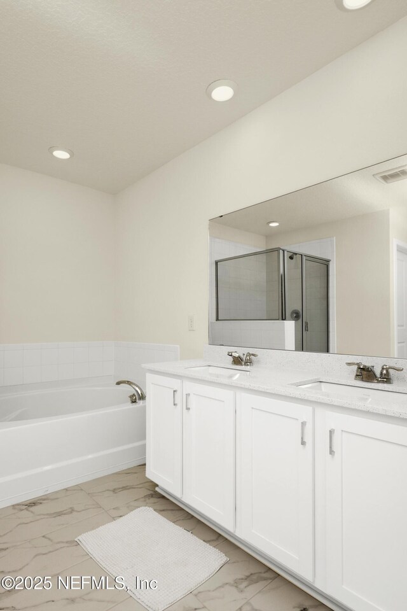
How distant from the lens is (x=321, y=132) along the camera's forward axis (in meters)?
1.98

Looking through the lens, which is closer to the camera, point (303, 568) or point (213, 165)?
point (303, 568)

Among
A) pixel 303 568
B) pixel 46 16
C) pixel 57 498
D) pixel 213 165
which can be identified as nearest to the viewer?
pixel 303 568

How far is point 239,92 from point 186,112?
392 millimetres

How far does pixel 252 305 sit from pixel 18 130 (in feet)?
6.94

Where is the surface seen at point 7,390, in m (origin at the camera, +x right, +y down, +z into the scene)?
(-1.72, 0.75, 3.15)

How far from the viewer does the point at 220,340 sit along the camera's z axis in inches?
101

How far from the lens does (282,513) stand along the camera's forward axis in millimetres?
1442

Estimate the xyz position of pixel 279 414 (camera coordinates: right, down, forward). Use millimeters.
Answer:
(313, 449, 1479)

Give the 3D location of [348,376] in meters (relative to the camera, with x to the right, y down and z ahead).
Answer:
(0.73, 0.36, 1.80)

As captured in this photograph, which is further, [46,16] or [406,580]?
[46,16]

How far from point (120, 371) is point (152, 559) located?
2.22 metres

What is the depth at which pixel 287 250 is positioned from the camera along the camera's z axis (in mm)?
2158

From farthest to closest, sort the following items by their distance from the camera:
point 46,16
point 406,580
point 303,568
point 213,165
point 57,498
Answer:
point 213,165 > point 57,498 > point 46,16 > point 303,568 > point 406,580

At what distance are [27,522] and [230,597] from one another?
122 centimetres

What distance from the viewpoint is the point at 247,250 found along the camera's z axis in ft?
7.88

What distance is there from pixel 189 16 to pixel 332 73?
81 centimetres

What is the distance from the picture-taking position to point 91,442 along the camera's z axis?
2564 millimetres

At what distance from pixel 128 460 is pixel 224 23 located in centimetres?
280

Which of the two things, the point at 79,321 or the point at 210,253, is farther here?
the point at 79,321

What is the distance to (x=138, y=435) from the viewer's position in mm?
2818

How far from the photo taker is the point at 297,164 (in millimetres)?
2102

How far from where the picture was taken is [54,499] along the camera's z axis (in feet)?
7.41
